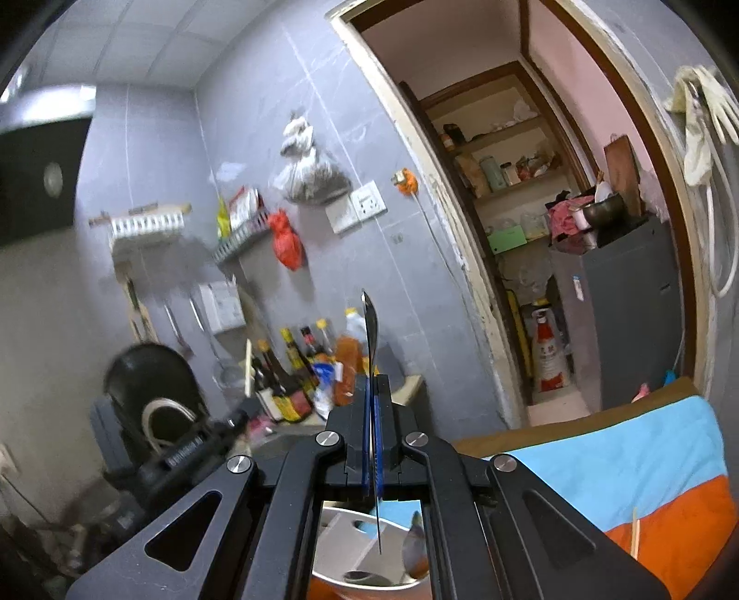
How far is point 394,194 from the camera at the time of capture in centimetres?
68.6

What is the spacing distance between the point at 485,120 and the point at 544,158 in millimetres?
489

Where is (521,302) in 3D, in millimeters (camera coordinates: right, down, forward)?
(1010, -37, 1661)

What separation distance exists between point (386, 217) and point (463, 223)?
198mm

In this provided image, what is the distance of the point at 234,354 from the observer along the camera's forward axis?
884 millimetres

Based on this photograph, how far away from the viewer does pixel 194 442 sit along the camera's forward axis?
0.15 metres

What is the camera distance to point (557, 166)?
4.567ft

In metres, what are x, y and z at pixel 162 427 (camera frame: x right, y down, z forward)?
(-0.496, 0.291, 0.513)

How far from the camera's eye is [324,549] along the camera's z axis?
0.20 metres

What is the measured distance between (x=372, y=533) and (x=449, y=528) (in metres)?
0.25

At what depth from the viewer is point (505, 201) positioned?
5.540 ft

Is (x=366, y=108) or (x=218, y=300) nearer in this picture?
(x=366, y=108)

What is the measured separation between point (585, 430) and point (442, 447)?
363 mm

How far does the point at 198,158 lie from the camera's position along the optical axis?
3.020 ft

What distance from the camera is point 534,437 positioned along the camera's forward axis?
324 millimetres

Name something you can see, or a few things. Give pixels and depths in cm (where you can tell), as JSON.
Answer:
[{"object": "metal spoon", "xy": [371, 330]}, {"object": "shiny metal utensil holder", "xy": [365, 549]}, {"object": "loose chopstick", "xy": [635, 531]}, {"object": "doorway", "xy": [531, 208], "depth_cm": 160.6}]

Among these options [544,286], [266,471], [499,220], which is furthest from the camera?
[499,220]

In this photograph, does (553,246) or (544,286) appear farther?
(544,286)
